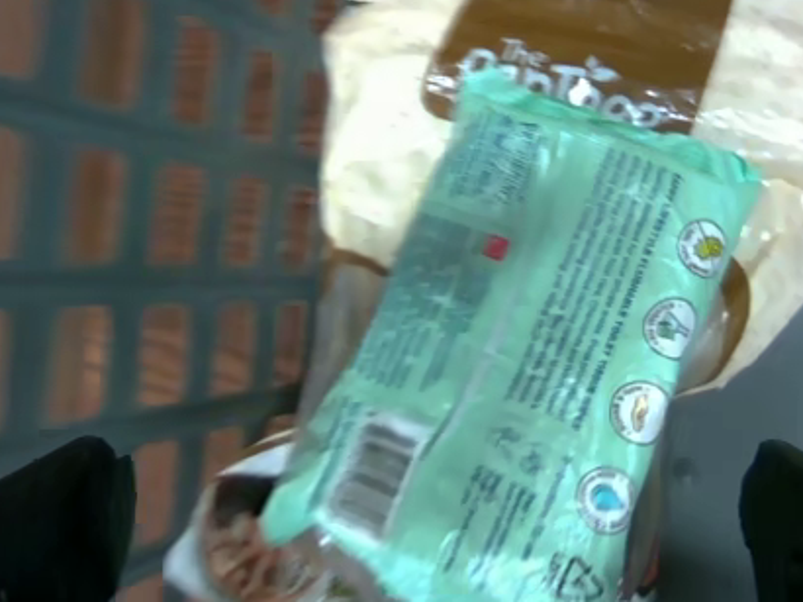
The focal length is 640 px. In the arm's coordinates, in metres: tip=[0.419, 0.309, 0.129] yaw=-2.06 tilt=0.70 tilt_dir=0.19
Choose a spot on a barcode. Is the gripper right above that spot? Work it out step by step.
Barcode: at (388, 436)
Going straight down, the gripper lands at: (516, 420)
Gap right in the picture ≈ -0.028 m
Gap up in the picture ≈ -0.006 m
Picture right, in the arm's axes = (cos(yaw), sin(yaw)) = (cos(-2.06), sin(-2.06)) = (-0.470, -0.883)
Picture up, in the arm's axes = (-sin(yaw), cos(yaw)) = (0.883, -0.470)
Move = gap right × picture right + gap up × picture up = -0.028 × (-0.470, -0.883) + (-0.006) × (0.883, -0.470) = (0.008, 0.028) m
Target = tip + move = (0.419, 0.309) + (0.008, 0.028) = (0.427, 0.337) m
Length of the move = √(0.008² + 0.028²) = 0.029 m
Lined up (within 0.02 m)? 0.029 ≥ 0.02, so no
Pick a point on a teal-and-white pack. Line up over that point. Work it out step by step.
Teal-and-white pack: at (467, 471)
Going straight down, the gripper lands at: (516, 420)
Gap right in the picture ≈ -0.010 m
Gap up in the picture ≈ -0.012 m
Picture right, in the arm's axes = (cos(yaw), sin(yaw)) = (cos(-2.06), sin(-2.06)) = (-0.470, -0.883)
Picture up, in the arm's axes = (-sin(yaw), cos(yaw)) = (0.883, -0.470)
Move = gap right × picture right + gap up × picture up = -0.010 × (-0.470, -0.883) + (-0.012) × (0.883, -0.470) = (-0.006, 0.014) m
Target = tip + move = (0.419, 0.309) + (-0.006, 0.014) = (0.413, 0.323) m
Length of the move = √((-0.006)² + 0.014²) = 0.015 m
Lined up to begin with (within 0.02 m)? 0.015 < 0.02, so yes
